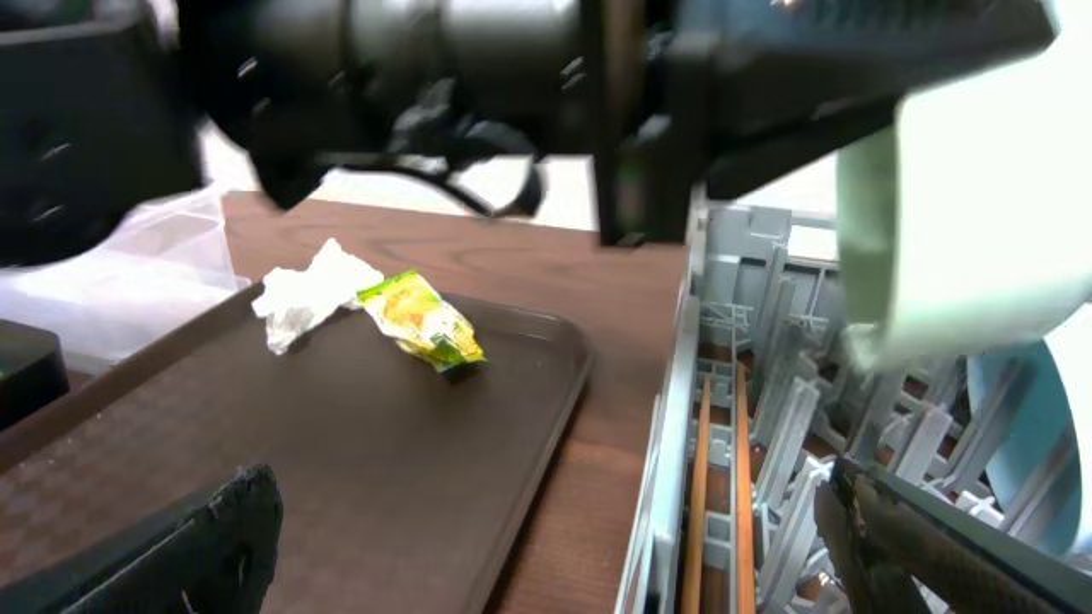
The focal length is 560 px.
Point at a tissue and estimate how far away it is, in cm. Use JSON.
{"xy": [304, 295], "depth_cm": 43.2}
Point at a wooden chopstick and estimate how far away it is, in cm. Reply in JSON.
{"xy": [695, 529], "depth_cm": 26.5}
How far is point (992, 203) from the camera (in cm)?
13.3
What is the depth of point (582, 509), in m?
0.294
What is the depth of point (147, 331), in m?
0.391
